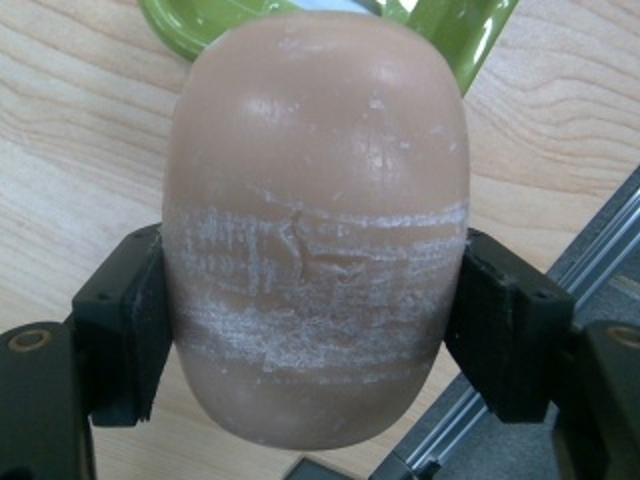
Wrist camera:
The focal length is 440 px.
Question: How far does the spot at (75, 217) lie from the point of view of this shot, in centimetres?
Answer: Approx. 15.9 centimetres

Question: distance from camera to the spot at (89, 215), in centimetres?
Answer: Approx. 15.9 centimetres

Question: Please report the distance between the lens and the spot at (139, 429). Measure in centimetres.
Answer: Approx. 20.1 centimetres

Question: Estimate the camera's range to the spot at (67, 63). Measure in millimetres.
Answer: Approx. 137 millimetres

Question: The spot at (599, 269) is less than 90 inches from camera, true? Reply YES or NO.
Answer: YES

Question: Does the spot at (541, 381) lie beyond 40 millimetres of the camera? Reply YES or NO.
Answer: YES

